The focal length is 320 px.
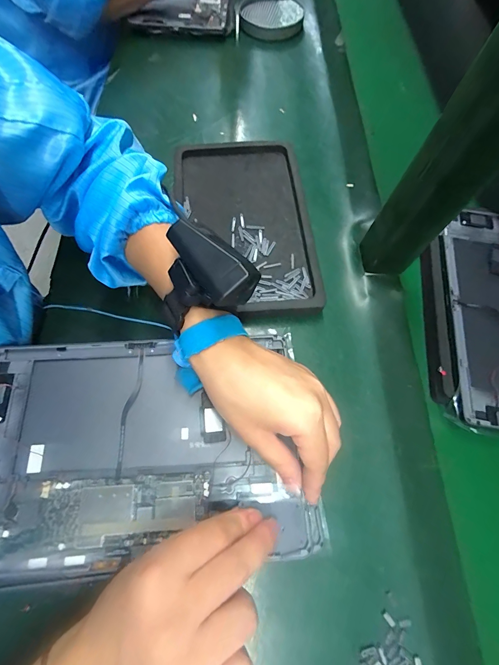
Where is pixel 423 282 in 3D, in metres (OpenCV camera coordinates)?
(0.190, -0.056, 0.368)

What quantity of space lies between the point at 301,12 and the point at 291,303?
56.1cm

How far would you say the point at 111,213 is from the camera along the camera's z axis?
238mm

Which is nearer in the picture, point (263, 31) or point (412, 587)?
point (412, 587)

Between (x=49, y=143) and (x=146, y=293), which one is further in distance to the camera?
(x=146, y=293)

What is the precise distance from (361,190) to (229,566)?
423 millimetres

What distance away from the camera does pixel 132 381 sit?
10.77 inches

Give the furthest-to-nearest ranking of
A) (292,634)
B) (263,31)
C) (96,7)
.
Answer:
(263,31) > (96,7) > (292,634)

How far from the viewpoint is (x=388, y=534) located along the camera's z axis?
10.96 inches

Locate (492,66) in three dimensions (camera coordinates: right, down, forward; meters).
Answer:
(0.159, -0.175, 0.219)

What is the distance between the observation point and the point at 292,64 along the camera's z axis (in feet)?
1.72

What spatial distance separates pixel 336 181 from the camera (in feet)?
1.43

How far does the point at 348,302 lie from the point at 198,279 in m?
0.20

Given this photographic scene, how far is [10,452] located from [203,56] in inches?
24.21

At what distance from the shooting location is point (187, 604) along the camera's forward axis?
16.1cm

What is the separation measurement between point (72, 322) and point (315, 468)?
28.2 centimetres

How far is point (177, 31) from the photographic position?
1.701 feet

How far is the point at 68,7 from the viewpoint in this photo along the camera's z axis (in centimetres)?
44.8

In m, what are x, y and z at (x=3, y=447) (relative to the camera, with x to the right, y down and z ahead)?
(-0.193, 0.090, 0.245)

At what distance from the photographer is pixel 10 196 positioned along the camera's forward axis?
0.24 m

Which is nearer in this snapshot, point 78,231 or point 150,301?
point 78,231

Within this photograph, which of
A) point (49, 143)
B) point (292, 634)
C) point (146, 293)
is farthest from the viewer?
point (146, 293)

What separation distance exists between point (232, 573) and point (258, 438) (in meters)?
0.08
